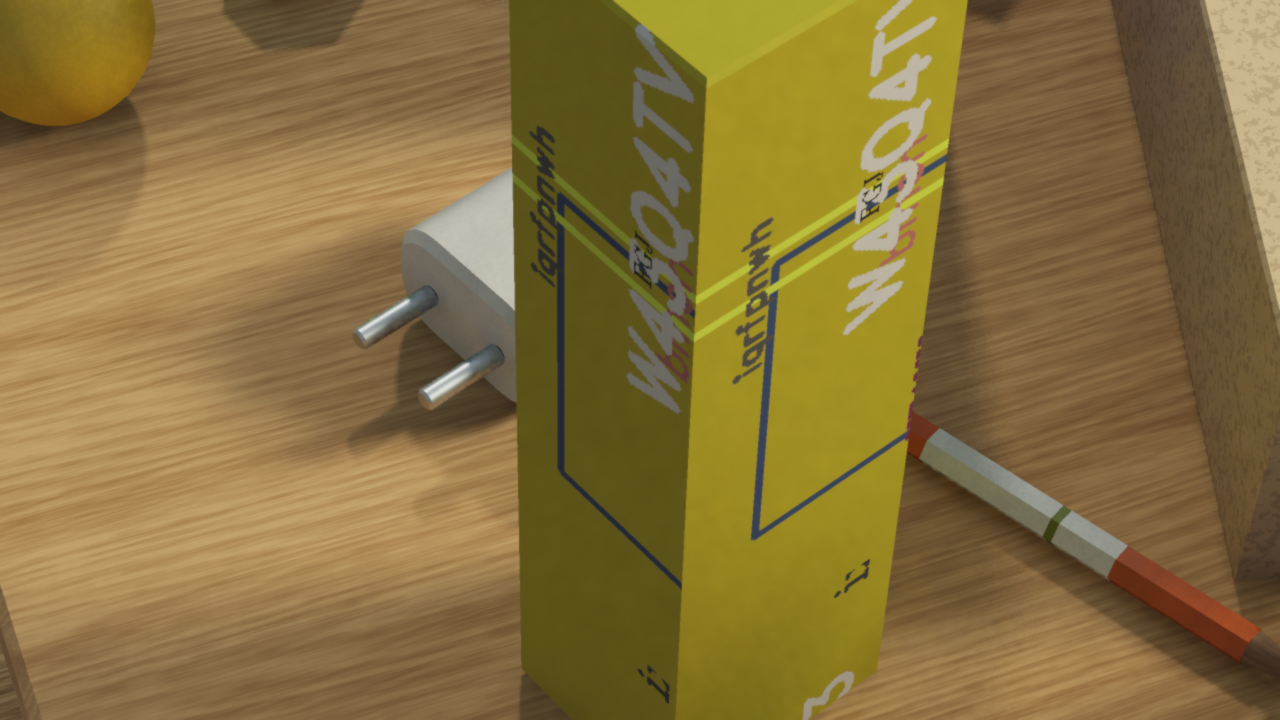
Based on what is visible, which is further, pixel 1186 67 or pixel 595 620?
pixel 1186 67

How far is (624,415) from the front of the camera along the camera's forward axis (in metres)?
0.442

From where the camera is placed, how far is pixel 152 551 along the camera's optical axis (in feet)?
1.771

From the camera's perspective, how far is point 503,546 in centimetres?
54.2

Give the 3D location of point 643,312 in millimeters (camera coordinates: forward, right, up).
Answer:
(421, 0, 7)

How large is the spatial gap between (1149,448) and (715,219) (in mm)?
185

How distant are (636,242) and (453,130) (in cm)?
20.3

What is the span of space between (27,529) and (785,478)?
157 millimetres

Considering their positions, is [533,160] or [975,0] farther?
[975,0]

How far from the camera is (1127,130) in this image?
0.613 m

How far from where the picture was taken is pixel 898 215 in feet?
1.413

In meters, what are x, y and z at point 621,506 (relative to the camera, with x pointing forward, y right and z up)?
(0.458, -0.003, -0.022)

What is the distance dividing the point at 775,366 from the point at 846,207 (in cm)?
2.8

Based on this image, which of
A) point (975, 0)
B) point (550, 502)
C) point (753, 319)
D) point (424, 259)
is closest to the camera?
point (753, 319)

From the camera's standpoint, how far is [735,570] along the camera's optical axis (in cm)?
46.4

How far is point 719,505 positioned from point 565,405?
1.12 inches

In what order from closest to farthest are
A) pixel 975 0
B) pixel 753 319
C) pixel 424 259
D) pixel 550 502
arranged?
pixel 753 319, pixel 550 502, pixel 424 259, pixel 975 0

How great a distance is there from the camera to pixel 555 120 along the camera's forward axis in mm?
413

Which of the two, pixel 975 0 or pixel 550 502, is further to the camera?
pixel 975 0

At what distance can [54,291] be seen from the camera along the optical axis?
580mm

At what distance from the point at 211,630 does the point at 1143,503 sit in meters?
0.168

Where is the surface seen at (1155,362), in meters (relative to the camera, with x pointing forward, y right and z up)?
(0.573, 0.097, 0.000)

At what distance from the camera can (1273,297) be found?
509 millimetres
